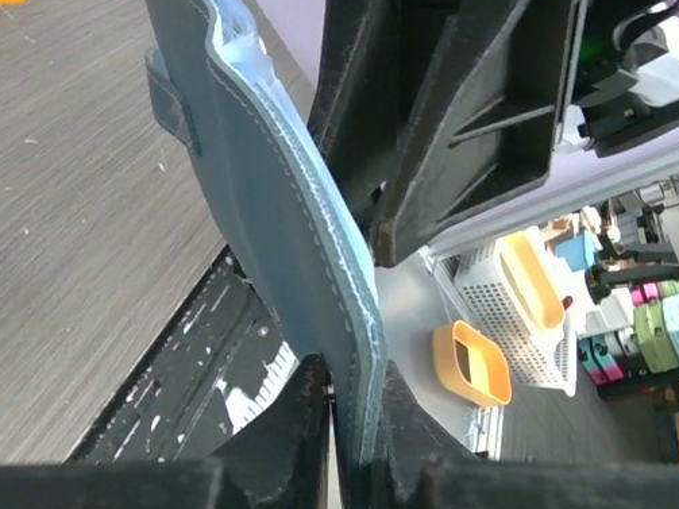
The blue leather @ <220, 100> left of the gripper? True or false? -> true
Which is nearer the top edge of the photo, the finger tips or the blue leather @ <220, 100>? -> The blue leather @ <220, 100> is closer to the top edge than the finger tips.
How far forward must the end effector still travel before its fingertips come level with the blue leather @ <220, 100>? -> Close to 2.8 cm.
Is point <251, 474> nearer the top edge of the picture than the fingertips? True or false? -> False.
